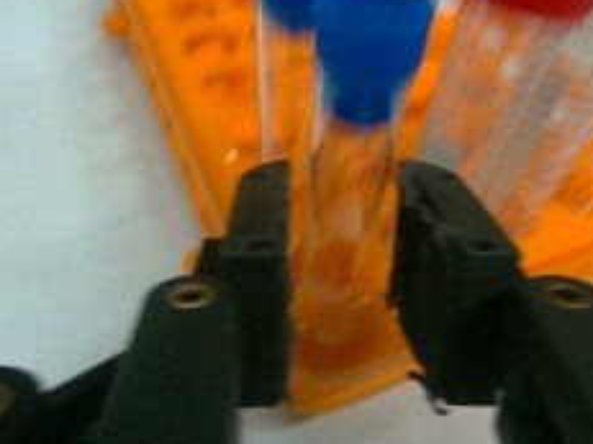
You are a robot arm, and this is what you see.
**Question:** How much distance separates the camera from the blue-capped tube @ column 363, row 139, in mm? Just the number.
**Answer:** 74

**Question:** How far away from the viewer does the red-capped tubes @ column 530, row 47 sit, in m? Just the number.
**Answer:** 0.078

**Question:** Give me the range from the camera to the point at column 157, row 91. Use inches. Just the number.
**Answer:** 7.5

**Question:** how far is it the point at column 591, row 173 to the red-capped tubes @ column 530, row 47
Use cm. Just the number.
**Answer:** 8.1

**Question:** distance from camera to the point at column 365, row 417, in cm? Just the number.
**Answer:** 15.3

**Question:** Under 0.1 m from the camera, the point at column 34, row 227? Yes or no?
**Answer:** No

